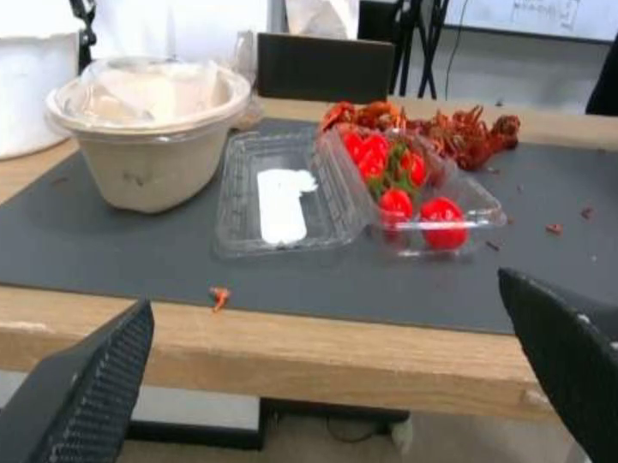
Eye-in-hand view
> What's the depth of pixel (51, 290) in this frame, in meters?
About 0.24 m from the camera.
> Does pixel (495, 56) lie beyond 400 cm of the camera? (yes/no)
No
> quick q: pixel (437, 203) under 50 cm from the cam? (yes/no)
Yes
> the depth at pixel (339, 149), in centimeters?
Depth: 39 cm.
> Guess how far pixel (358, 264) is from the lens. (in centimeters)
29 cm from the camera.
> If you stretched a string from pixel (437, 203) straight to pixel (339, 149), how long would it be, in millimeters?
113 mm
